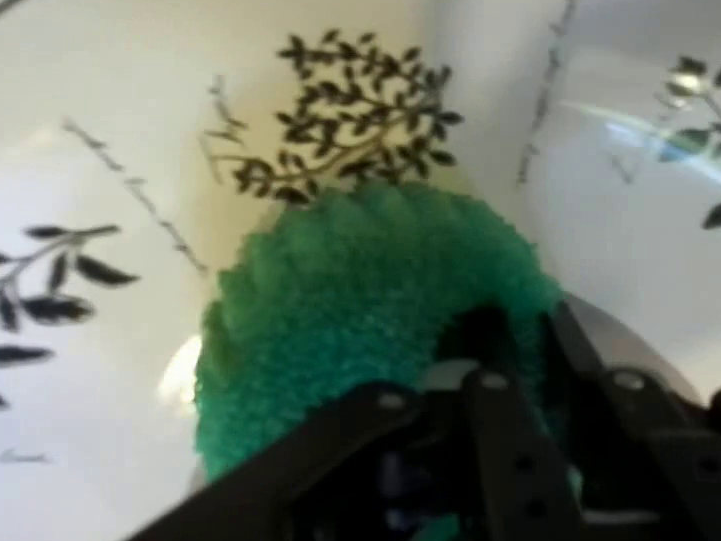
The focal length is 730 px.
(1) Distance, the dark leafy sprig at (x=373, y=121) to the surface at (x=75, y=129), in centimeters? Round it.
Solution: About 7 cm.
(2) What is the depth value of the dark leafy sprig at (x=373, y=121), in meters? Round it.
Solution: About 0.17 m.
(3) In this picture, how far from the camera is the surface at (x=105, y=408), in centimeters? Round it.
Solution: About 19 cm.
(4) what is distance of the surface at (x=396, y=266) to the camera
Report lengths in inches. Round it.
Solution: About 6 in.
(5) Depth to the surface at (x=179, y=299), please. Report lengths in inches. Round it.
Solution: About 7 in.
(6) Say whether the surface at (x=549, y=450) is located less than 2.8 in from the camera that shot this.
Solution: No.
